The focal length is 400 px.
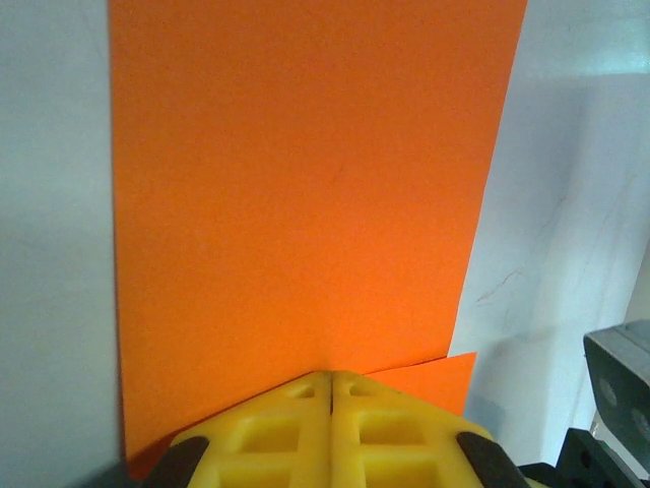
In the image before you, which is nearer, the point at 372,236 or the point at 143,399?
the point at 143,399

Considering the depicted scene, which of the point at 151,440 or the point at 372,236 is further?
the point at 372,236

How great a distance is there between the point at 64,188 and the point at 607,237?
1.151ft

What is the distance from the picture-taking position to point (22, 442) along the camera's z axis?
5.2 centimetres

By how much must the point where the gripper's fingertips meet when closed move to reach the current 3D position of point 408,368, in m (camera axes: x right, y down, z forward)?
(0.024, 0.003, 0.028)

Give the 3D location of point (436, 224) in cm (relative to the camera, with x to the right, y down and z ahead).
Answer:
(3.2, -0.6, 11.4)

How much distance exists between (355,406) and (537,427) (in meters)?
0.273

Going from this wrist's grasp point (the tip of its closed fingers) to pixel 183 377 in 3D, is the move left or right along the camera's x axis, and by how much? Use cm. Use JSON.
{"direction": "left", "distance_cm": 2.5}

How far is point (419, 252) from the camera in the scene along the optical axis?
0.112 metres

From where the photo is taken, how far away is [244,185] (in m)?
0.067

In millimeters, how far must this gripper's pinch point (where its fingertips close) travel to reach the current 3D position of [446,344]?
59

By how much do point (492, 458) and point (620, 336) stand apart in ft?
0.391

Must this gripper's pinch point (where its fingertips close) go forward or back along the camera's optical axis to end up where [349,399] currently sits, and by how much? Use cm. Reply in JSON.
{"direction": "back", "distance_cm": 1.8}

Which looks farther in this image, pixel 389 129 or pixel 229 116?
pixel 389 129

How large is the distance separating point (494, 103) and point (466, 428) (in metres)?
0.096

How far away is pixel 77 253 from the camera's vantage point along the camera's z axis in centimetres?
5.1

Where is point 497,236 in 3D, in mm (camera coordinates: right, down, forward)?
(63, -3, 146)

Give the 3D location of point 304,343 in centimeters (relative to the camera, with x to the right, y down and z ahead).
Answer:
(-0.5, 2.2, 8.6)

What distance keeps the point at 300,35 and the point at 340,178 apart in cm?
2.8

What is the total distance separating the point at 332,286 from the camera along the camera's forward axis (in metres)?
0.089

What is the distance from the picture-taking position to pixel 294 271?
0.261 ft

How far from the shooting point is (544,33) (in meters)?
0.134

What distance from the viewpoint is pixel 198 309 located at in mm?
66

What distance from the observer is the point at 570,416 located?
37.5cm
